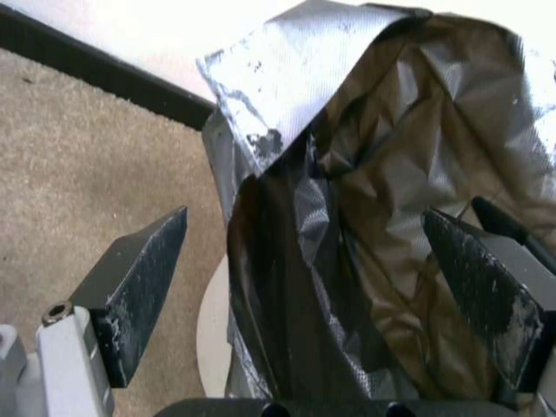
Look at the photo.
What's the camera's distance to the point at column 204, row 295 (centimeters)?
38.4
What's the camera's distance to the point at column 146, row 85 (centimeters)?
43.9
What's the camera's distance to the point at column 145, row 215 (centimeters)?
39.8
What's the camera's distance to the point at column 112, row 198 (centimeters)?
38.2
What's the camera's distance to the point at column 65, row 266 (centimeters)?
32.5
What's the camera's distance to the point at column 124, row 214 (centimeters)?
38.4
